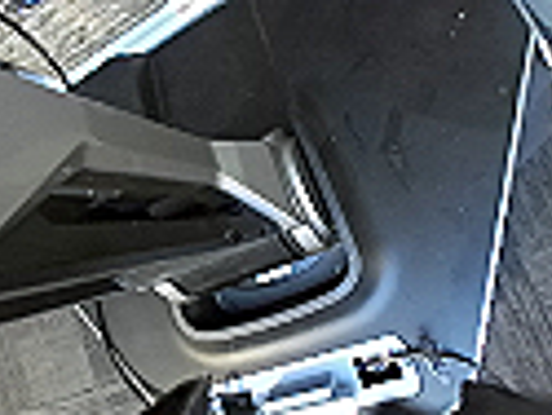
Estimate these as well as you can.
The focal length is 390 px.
**Question:** So how far away from us is the spot at pixel (355,94) in this picture?
**Answer:** 40.7 cm.

**Question:** Report the depth value at the spot at pixel (514,112).
**Answer:** 35.1 cm.

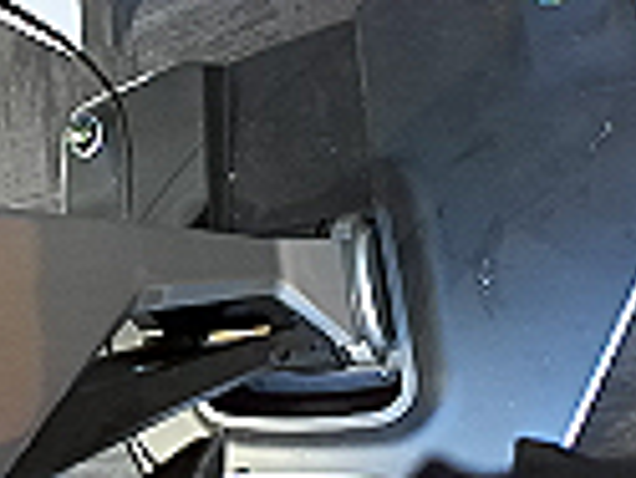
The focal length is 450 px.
**Question:** So how far away from us is the spot at pixel (328,256) in this picture?
**Answer:** 30.0 cm.

**Question:** Report the depth value at the spot at pixel (628,73).
**Answer:** 36.6 cm.

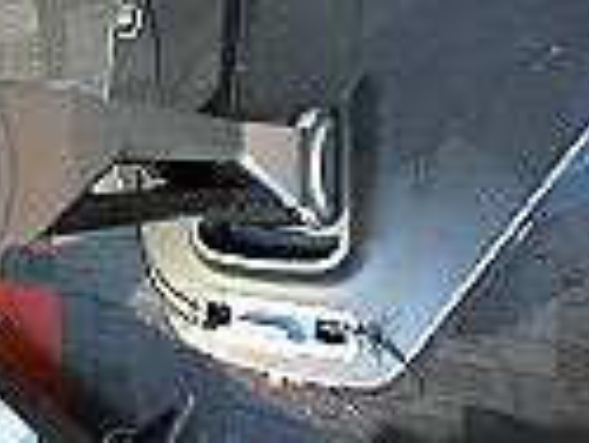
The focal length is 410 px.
**Question:** So how far away from us is the spot at pixel (139,87) in this picture?
**Answer:** 62.2 cm.

**Question:** Report the depth value at the spot at pixel (209,91).
**Answer:** 56.1 cm.

